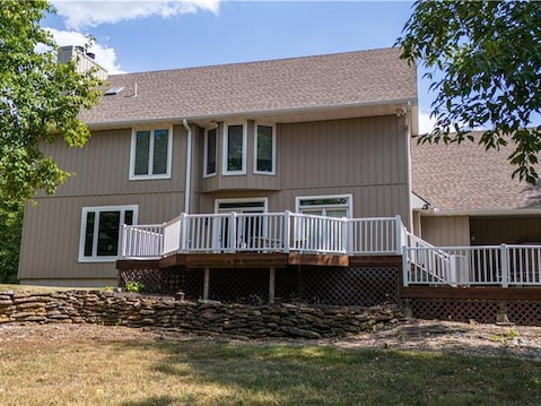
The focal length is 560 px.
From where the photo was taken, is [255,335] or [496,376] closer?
[496,376]

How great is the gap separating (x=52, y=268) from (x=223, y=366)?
33.1 feet

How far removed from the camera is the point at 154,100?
16302 millimetres

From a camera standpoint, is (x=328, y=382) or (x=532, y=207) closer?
(x=328, y=382)

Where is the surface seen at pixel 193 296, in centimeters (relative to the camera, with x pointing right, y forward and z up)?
(-166, 1218, -203)

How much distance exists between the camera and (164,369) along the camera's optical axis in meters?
6.70

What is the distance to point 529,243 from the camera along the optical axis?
15.4 m

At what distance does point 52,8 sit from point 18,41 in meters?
1.26

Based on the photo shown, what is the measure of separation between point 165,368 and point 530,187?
12.2 metres

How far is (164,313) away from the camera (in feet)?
32.6

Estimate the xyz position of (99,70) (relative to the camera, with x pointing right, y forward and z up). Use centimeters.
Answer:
(-544, 1810, 422)

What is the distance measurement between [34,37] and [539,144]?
25.8 ft

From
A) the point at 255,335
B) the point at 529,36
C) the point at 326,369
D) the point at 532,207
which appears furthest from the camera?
the point at 532,207

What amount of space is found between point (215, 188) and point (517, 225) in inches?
341

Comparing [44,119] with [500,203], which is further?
[500,203]

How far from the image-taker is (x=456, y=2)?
6489 millimetres

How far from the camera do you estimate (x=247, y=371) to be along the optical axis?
656cm

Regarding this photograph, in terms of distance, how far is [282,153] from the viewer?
47.8ft

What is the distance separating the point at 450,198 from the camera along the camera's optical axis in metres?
15.2

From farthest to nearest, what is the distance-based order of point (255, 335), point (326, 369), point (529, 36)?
1. point (255, 335)
2. point (326, 369)
3. point (529, 36)

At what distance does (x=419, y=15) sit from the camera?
263 inches

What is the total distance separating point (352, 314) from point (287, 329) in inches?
45.4

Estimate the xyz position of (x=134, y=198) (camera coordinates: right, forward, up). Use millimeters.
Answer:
(-3611, 15083, 120)
